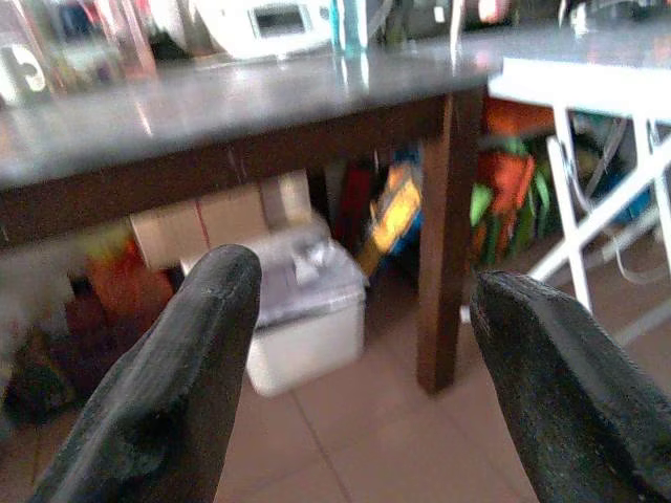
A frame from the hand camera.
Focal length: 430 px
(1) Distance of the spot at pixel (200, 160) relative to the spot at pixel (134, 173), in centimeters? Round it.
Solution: Looks like 7 centimeters.
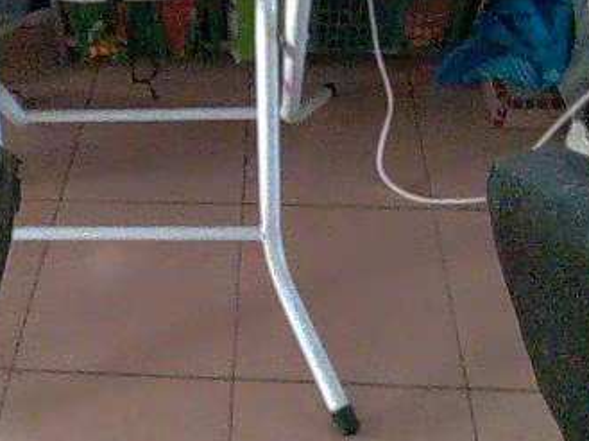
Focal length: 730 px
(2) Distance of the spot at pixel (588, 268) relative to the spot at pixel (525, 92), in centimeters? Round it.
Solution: Looks like 125 centimeters.
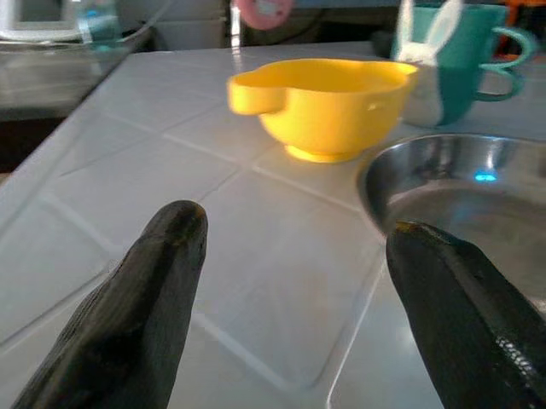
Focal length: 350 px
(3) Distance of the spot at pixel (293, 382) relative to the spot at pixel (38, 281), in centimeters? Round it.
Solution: Looks like 13 centimeters.
